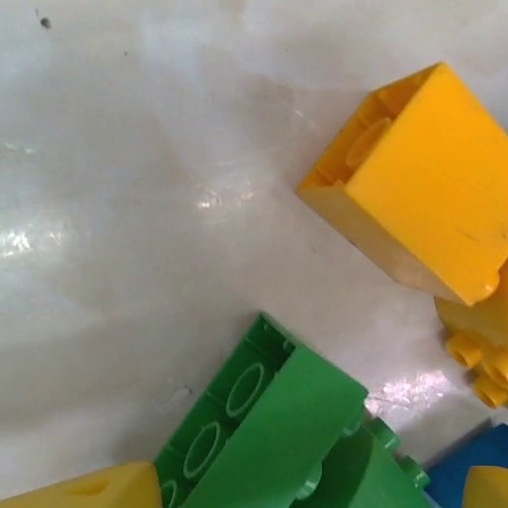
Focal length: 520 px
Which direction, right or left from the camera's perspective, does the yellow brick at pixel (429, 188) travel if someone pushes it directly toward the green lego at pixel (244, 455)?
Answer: Left.
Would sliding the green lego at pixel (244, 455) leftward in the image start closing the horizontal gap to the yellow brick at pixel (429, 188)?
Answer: No.
